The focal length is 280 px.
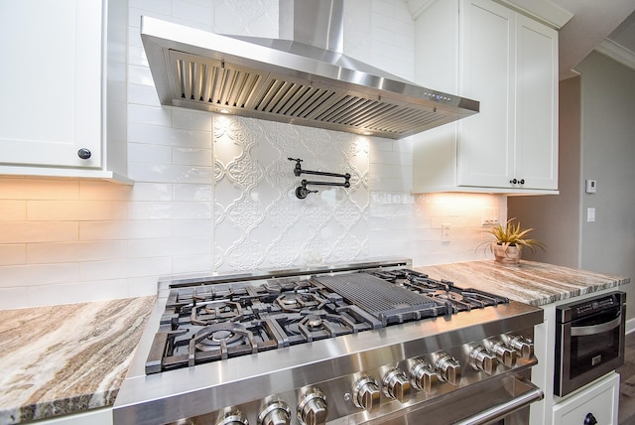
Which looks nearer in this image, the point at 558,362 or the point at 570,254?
the point at 558,362

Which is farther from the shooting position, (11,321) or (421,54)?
(421,54)

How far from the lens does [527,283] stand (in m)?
1.42

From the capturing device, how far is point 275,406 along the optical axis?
0.60 meters

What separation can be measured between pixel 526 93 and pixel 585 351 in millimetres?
1409

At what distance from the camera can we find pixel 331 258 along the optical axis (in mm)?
1527

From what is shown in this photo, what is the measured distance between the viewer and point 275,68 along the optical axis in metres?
0.84

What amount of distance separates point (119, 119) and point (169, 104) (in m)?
0.22

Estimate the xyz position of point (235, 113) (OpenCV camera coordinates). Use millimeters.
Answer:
(-378, -456, 1281)

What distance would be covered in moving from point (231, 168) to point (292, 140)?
0.34 meters

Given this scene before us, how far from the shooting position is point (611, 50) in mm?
2697

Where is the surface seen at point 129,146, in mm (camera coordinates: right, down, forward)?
(-773, -271, 1140)

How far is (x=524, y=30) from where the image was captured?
164 centimetres

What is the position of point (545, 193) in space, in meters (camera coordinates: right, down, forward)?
(1.46, -0.12, 1.78)

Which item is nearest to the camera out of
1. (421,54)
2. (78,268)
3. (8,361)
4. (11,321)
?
(8,361)

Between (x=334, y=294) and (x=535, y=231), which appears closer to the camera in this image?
(x=334, y=294)

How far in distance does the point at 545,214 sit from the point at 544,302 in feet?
7.04

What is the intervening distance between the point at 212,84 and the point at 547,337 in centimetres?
172

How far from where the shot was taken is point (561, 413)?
49.7 inches

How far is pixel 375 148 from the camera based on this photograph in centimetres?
164

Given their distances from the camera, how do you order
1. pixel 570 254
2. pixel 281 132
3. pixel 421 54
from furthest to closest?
pixel 570 254 > pixel 421 54 > pixel 281 132

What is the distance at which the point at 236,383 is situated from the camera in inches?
22.7

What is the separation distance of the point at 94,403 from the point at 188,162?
91cm
